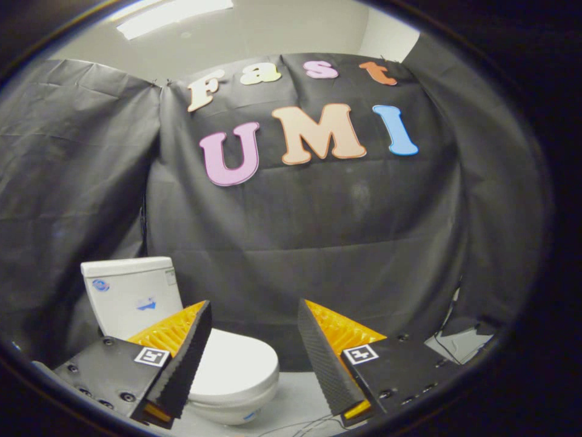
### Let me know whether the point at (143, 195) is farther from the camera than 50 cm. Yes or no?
Yes

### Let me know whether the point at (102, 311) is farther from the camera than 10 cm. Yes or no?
Yes

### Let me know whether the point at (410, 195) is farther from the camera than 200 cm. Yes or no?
No

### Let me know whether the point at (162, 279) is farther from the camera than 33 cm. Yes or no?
Yes

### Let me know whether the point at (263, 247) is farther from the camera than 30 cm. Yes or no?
Yes

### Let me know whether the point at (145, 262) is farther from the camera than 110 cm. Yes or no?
No

